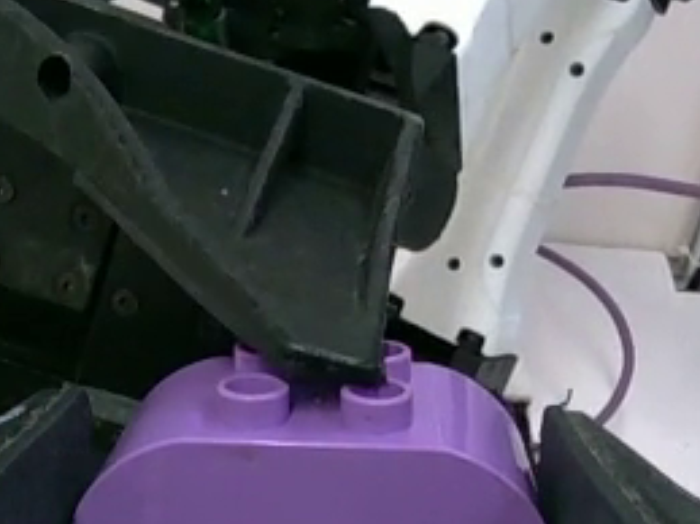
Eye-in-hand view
Guess how far the spot at pixel x=617, y=498 is from the lens. (in centimeters) roughly 10.5 cm
Guess how far the spot at pixel x=204, y=293 is from the lens. (in centimeters) roughly 15.0 cm
Guess how far the spot at pixel x=152, y=222 is from the lens. (in centimeters) roughly 16.2 cm
Guess how far the spot at pixel x=28, y=330 is from the lens. (in centimeters) roughly 22.7 cm
Guess how far the spot at pixel x=466, y=390 is from the lens. (in centimeters) roughly 14.6 cm
Guess how far the spot at pixel x=641, y=47 is from the lens. (in centimeters) roughly 77.3 cm
